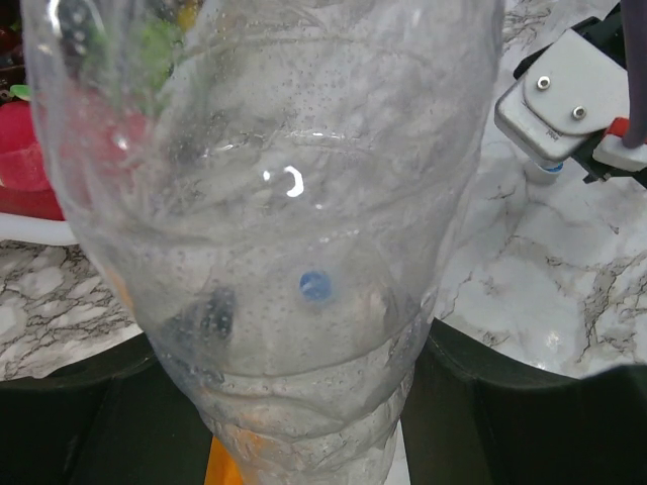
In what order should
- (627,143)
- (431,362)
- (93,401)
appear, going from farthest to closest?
(627,143), (431,362), (93,401)

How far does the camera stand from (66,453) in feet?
0.190

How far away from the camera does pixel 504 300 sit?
309 mm

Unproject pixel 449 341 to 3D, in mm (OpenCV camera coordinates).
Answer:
(29, 22, 94)

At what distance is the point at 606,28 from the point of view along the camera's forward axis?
0.707ft

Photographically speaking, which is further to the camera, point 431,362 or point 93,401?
point 431,362

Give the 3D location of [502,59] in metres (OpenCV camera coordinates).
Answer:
(0.187, -0.200, 0.415)

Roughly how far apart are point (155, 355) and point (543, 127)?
18.0 cm

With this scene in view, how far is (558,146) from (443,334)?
12.6 centimetres

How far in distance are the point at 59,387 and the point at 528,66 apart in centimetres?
25.3

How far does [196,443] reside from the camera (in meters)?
0.108

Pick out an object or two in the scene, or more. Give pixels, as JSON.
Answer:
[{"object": "bottle", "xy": [283, 202]}]

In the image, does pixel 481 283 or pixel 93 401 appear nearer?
pixel 93 401

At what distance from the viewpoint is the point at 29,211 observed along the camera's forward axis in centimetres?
26.3

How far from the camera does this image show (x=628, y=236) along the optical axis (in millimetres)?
336

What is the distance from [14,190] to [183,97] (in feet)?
0.515

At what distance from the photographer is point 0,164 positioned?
0.782ft

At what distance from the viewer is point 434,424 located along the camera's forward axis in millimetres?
87
